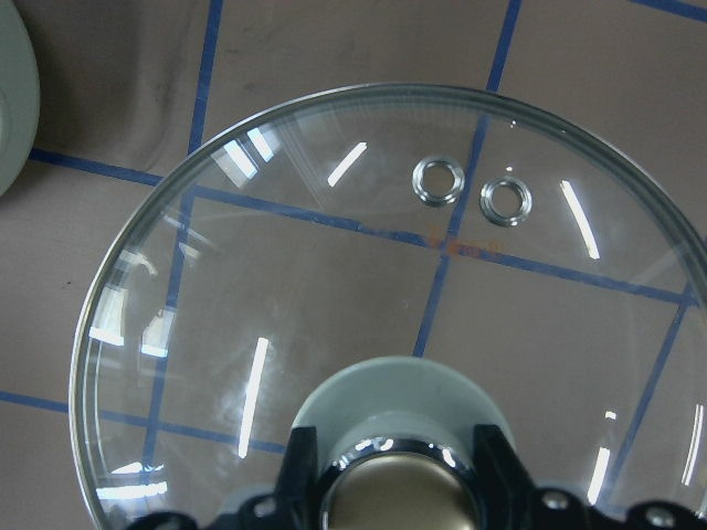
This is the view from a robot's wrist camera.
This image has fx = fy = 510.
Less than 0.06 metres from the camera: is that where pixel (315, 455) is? no
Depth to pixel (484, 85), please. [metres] approximately 0.43 metres
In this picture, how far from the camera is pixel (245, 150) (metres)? approximately 0.19 metres
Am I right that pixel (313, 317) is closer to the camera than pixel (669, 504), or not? no
